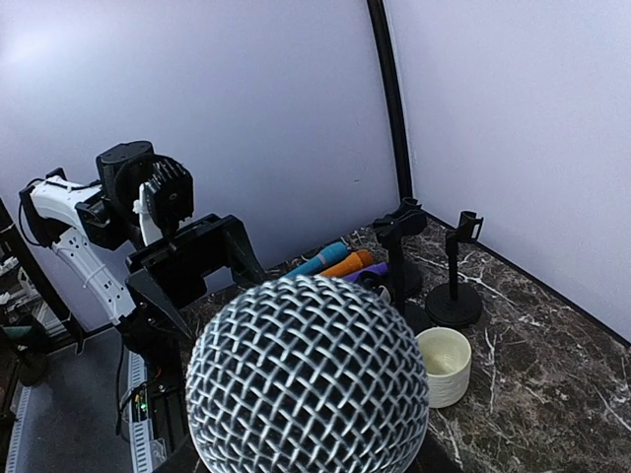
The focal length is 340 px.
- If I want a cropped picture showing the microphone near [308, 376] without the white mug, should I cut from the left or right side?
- right
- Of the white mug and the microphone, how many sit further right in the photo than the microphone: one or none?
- one
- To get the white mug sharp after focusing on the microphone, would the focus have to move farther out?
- yes
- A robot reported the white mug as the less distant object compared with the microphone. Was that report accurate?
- no
